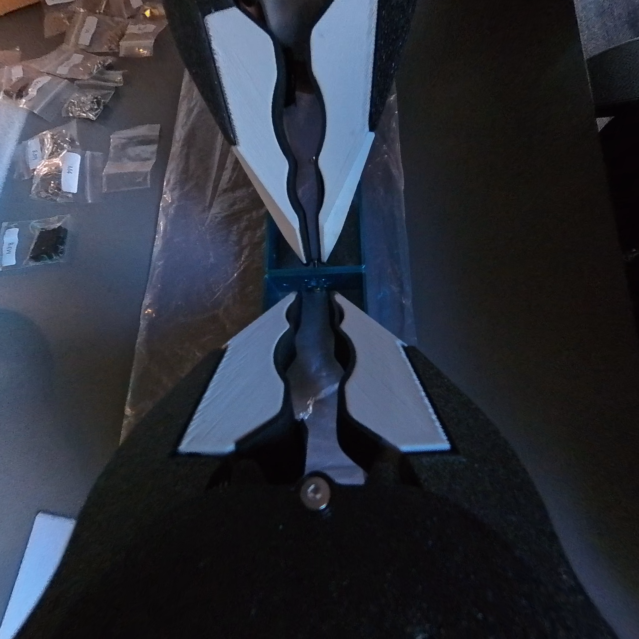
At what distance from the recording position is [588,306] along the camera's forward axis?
153 millimetres

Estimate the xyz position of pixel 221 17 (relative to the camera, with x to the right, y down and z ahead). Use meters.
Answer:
(-0.036, -0.112, 0.099)

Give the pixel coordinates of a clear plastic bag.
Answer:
[193,276]

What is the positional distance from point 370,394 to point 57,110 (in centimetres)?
35.0

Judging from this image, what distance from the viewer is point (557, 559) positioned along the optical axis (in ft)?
0.153

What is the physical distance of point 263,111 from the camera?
0.112 meters

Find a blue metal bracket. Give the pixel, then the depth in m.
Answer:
(345,278), 0.152 m

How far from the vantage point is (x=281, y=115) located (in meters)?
0.122

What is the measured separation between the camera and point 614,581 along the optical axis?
0.403 feet

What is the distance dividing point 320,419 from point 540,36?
319mm

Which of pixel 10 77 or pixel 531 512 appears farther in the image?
pixel 10 77

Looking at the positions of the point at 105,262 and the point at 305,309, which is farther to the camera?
the point at 105,262

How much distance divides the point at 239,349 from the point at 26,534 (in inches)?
7.43

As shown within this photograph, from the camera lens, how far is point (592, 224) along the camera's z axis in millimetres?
164

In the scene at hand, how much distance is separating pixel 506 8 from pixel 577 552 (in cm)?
36.5

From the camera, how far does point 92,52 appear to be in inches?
9.72

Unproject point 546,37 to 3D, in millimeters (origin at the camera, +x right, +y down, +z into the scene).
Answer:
(169, -211, 200)

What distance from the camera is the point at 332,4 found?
0.096 m

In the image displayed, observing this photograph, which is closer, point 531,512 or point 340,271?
point 531,512
